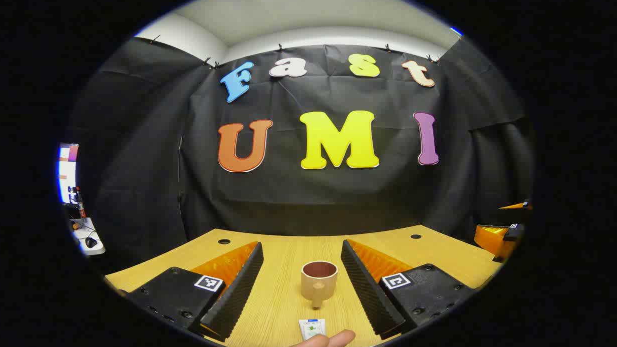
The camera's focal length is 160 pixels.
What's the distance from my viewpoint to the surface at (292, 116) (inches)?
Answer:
around 27.3 inches
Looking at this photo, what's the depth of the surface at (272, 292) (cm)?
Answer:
around 27.4 centimeters
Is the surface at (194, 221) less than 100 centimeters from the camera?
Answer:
yep
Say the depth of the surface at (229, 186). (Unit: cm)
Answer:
around 66.1 centimeters
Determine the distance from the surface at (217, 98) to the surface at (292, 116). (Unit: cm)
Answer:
around 47.5 centimeters
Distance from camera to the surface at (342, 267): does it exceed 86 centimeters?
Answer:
nope
